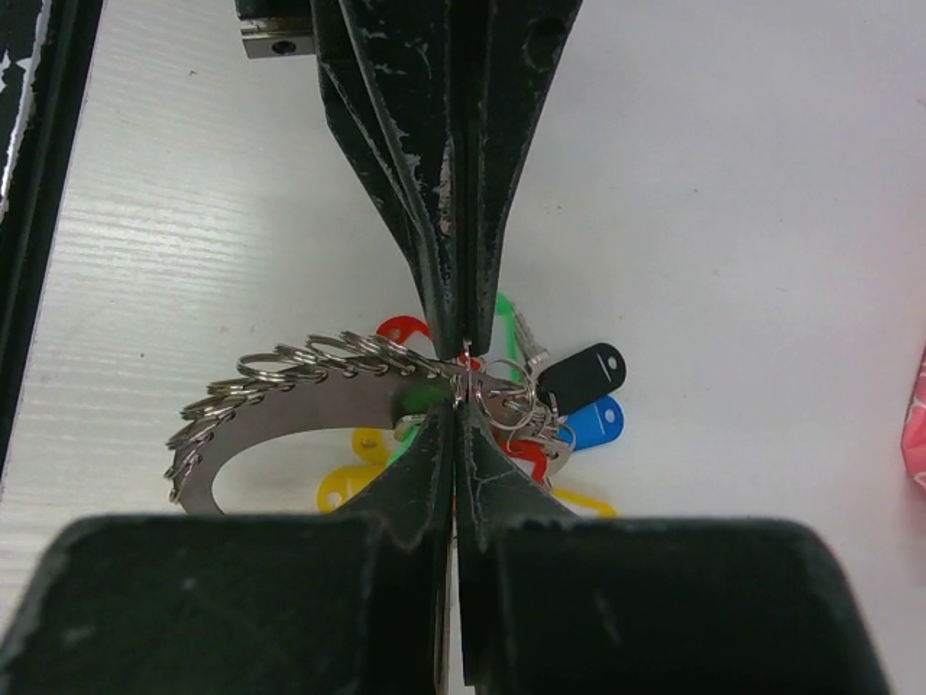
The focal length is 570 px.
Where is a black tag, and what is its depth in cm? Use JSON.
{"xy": [580, 380], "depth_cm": 24.2}
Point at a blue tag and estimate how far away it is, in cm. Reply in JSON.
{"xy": [596, 426], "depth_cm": 24.3}
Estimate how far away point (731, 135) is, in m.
0.297
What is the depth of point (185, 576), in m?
0.032
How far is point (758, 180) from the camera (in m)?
0.299
